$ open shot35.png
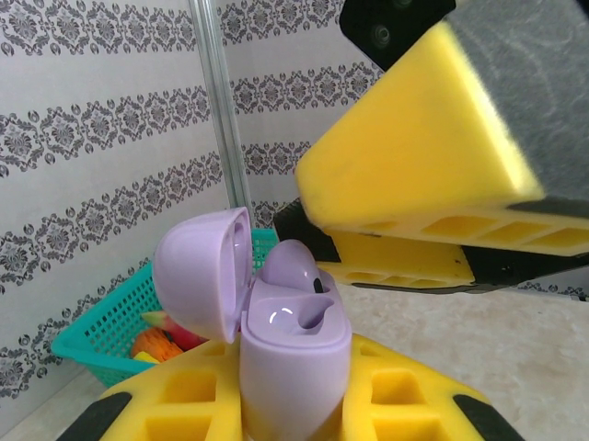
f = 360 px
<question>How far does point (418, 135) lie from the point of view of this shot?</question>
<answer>About 61 mm</answer>
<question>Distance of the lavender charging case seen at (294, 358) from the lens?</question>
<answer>About 57 mm</answer>
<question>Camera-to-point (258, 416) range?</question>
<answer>About 63 mm</answer>
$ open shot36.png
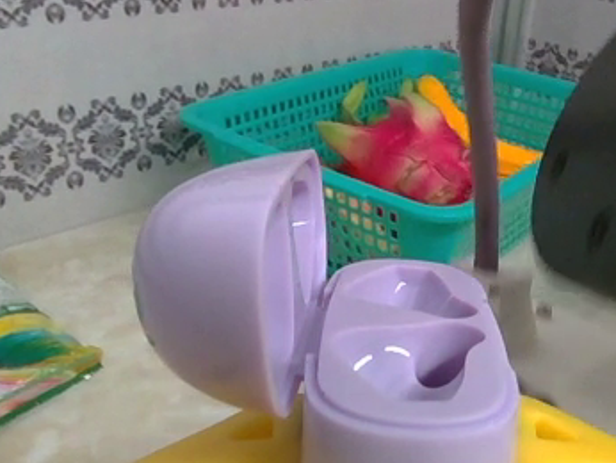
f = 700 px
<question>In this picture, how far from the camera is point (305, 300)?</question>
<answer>About 82 mm</answer>
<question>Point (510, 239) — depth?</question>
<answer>About 554 mm</answer>
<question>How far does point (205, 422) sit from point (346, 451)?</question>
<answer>About 363 mm</answer>
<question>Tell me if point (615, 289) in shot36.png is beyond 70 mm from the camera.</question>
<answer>Yes</answer>
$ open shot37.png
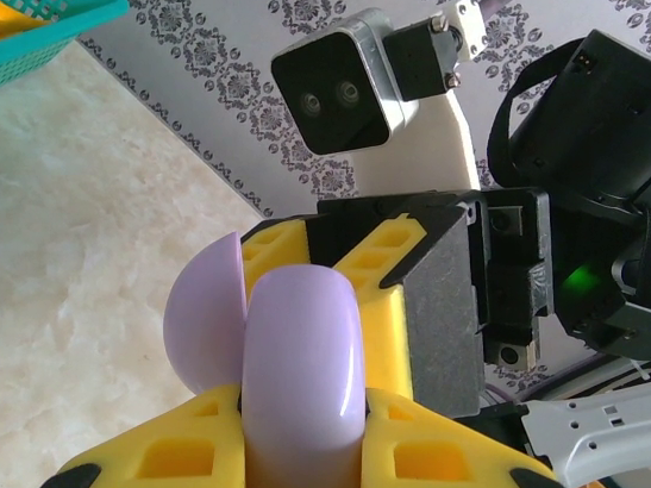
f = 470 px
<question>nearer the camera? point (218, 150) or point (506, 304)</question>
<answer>Point (506, 304)</answer>
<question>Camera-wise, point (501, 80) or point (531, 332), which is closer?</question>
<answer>Point (531, 332)</answer>
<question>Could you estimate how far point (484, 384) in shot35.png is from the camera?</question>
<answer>About 429 mm</answer>
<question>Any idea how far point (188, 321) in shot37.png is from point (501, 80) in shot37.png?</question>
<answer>About 559 mm</answer>
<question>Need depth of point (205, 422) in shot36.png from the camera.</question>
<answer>About 408 mm</answer>
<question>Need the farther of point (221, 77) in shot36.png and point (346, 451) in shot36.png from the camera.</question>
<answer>Point (221, 77) in shot36.png</answer>
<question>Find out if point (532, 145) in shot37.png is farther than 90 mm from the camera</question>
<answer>Yes</answer>
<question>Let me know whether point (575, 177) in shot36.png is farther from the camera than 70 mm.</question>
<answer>Yes</answer>
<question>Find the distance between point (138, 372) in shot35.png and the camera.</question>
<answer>About 377 mm</answer>
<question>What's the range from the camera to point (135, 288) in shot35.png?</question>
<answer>About 568 mm</answer>
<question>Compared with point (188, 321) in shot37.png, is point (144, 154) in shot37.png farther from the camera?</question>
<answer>Yes</answer>
